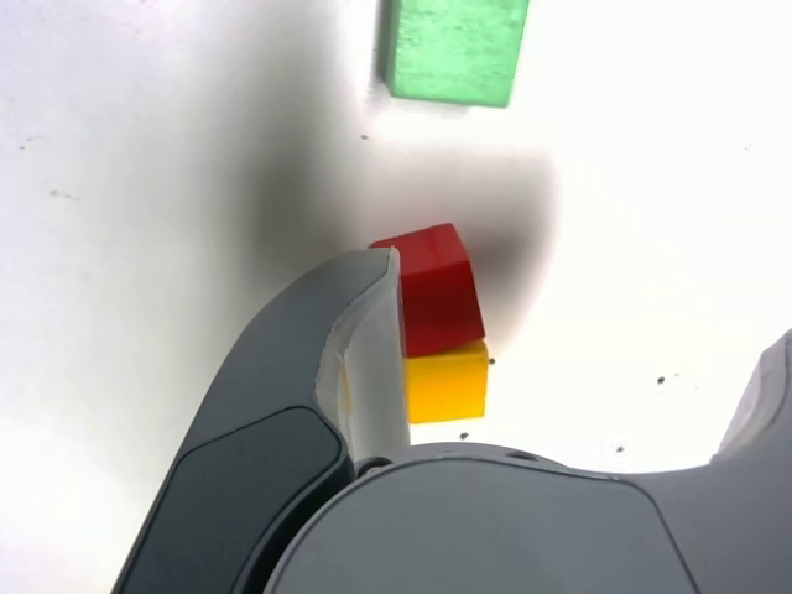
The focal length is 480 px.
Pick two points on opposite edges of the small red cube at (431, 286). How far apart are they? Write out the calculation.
Physical size ≈ 5.4 cm
Endpoints: (414, 233), (451, 348)
Size in pixels = √((451 − 414)² + (348 − 233)²) = 121 px
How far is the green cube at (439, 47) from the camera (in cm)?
15.5
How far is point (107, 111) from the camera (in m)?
0.189
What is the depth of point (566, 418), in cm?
29.6
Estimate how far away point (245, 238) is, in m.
0.221
